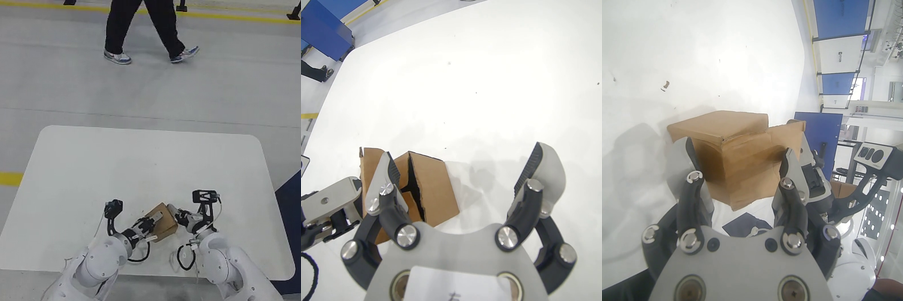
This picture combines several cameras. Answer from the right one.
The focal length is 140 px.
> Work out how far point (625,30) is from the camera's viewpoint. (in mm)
About 94 millimeters.
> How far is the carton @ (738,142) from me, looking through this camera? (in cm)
The carton @ (738,142) sits about 9.7 centimeters away.
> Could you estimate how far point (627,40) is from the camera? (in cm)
Estimated at 9.7 centimeters.
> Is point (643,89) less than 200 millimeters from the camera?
Yes
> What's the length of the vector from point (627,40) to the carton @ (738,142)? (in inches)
Approximately 5.0 inches.
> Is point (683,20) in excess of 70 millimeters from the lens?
Yes
